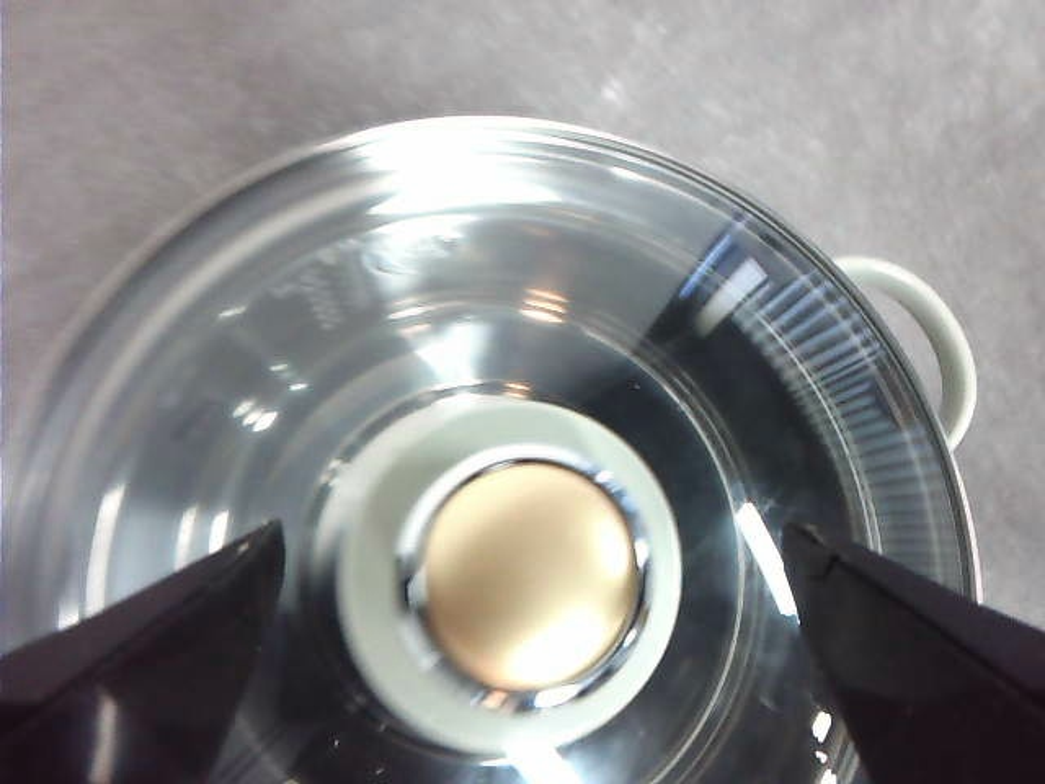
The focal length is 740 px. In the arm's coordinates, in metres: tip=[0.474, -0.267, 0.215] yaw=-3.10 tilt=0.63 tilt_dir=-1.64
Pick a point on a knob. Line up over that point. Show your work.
Knob: at (520, 580)
Where the gripper would land: (532, 544)
Error right in the image ≈ -0.002 m
Error up in the image ≈ -0.007 m
Image right, in the arm's axes = (cos(yaw), sin(yaw)) = (cos(-3.10), sin(-3.10)) = (-0.999, -0.042)
Image up, in the arm's axes = (-sin(yaw), cos(yaw)) = (0.042, -0.999)
Move = error right × image right + error up × image up = -0.002 × (-0.999, -0.042) + (-0.007) × (0.042, -0.999) = (0.002, 0.007) m
Goal = tip + move = (0.474, -0.267) + (0.002, 0.007) = (0.476, -0.260) m
Length of the move = √(0.002² + 0.007²) = 0.007 m
Already lined up (within 0.02 m)? 0.007 < 0.02, so yes
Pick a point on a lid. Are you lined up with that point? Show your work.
Lid: at (490, 410)
Where the gripper would land: (532, 544)
Error right in the image ≈ -0.008 m
Error up in the image ≈ 0.029 m
Image right, in the arm's axes = (cos(yaw), sin(yaw)) = (cos(-3.10), sin(-3.10)) = (-0.999, -0.042)
Image up, in the arm's axes = (-sin(yaw), cos(yaw)) = (0.042, -0.999)
Move = error right × image right + error up × image up = -0.008 × (-0.999, -0.042) + 0.029 × (0.042, -0.999) = (0.009, -0.029) m
Goal = tip + move = (0.474, -0.267) + (0.009, -0.029) = (0.483, -0.296) m
Length of the move = √(0.009² + (-0.029)²) = 0.030 m
Lined up (within 0.02 m)? 0.030 ≥ 0.02, so no
